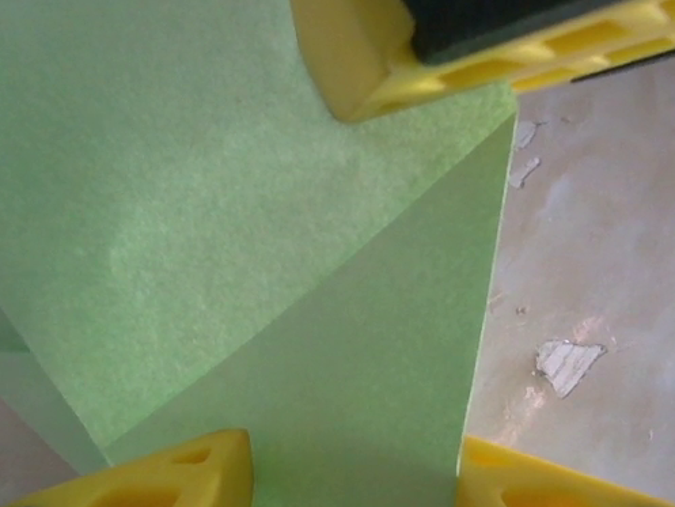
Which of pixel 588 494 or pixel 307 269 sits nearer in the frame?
pixel 588 494

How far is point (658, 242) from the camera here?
133 millimetres

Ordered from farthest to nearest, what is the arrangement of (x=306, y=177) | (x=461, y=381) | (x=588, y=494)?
(x=306, y=177)
(x=461, y=381)
(x=588, y=494)

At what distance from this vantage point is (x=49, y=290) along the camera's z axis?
0.376ft

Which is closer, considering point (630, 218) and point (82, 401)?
point (82, 401)

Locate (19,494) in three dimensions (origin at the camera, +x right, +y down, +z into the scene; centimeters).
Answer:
(-6.7, 5.1, 11.1)

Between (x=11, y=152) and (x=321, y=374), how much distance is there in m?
0.084

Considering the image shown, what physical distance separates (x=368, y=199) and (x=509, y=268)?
0.038 metres

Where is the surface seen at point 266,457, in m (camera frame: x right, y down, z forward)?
(-0.013, 0.038, 0.099)

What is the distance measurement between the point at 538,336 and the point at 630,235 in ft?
0.117

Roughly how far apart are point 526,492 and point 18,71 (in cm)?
13.1

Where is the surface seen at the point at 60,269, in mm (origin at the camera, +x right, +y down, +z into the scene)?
(-60, 4, 115)

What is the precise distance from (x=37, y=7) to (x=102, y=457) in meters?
0.102

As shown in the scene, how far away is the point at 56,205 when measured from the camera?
0.384ft

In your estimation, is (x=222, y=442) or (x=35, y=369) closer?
(x=222, y=442)

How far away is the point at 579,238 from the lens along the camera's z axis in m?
0.131

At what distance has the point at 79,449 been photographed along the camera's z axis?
113 millimetres

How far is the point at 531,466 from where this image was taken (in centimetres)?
7.6

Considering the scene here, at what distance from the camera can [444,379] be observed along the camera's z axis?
0.101 m

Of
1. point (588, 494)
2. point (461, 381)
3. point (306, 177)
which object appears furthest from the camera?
point (306, 177)

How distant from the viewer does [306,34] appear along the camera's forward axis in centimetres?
6.8

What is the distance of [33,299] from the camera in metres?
0.114

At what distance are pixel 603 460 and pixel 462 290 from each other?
5.7 centimetres
